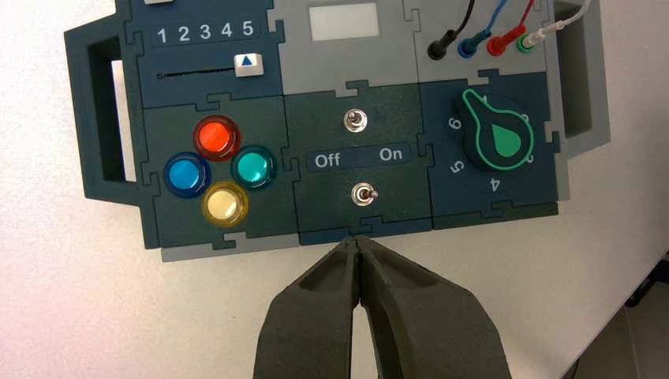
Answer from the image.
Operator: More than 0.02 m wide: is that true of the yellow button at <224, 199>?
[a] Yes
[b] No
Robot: a
